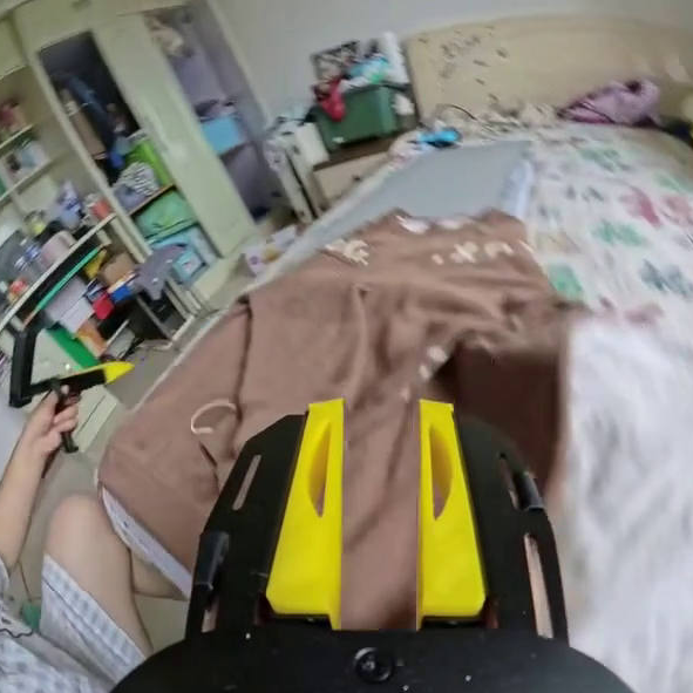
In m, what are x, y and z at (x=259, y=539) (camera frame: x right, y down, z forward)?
(-0.021, 0.043, 0.066)

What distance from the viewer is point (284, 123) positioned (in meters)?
1.70

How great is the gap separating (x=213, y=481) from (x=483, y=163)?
1.03 m

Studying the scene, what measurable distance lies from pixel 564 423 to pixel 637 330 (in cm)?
12.7

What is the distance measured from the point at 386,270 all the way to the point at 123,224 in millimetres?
1927

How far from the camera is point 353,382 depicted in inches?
13.66

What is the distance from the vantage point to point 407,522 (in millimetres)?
218

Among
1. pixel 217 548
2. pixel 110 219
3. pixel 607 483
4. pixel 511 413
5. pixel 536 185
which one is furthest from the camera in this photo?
pixel 110 219

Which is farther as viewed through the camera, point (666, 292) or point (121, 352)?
point (121, 352)

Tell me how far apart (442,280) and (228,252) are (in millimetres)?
2205

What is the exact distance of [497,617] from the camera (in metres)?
0.04

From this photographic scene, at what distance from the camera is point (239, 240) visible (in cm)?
238.1

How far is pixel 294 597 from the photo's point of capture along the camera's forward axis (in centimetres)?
5.3

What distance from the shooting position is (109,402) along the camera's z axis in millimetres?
1729

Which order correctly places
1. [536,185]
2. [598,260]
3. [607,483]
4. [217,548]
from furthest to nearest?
[536,185], [598,260], [607,483], [217,548]

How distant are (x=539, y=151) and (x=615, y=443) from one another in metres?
1.08

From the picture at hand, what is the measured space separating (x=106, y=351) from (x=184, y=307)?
0.68m

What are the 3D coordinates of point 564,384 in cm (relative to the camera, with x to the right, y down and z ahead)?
(16.0, 2.2, 21.0)

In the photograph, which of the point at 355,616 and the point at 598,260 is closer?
the point at 355,616

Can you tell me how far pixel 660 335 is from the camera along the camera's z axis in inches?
8.19

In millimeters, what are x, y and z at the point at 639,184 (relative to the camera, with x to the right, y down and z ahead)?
(628, -404, 521)

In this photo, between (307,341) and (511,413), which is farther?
(307,341)

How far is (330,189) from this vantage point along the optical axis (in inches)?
70.27
